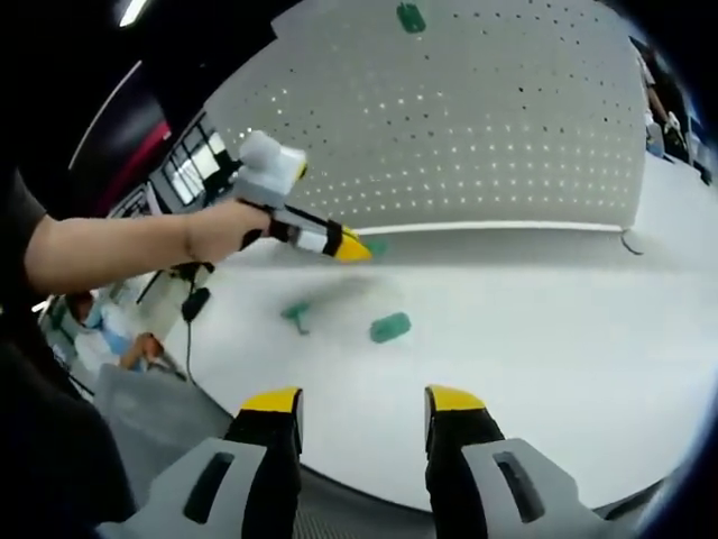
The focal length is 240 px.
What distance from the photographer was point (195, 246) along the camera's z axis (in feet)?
0.657

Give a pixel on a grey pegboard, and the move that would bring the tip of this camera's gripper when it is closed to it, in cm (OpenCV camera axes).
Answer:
[482,124], offset (13.5, -24.4, 9.2)

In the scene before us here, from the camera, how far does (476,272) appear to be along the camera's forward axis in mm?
276

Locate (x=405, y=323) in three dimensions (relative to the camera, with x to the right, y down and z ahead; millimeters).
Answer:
(46, 51, 254)

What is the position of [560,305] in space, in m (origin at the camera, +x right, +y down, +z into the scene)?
(0.218, 0.031, 0.195)

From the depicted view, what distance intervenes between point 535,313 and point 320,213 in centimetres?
29.2

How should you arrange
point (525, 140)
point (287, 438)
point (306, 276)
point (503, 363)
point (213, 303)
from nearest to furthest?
point (287, 438)
point (503, 363)
point (525, 140)
point (306, 276)
point (213, 303)

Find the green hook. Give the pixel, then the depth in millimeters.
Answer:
[375, 246], 315 millimeters

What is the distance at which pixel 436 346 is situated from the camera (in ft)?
0.747

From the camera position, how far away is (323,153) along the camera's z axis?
1.077ft

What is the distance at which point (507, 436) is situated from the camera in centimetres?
13.8

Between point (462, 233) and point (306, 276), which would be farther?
point (306, 276)

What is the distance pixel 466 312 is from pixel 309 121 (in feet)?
1.100

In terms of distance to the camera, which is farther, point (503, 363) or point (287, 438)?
point (503, 363)

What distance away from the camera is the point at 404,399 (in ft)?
0.656

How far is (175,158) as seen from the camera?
3.748 metres

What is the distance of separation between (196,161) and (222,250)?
554.7 centimetres

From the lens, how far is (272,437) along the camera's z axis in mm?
60

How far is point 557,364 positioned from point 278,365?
1.039 feet
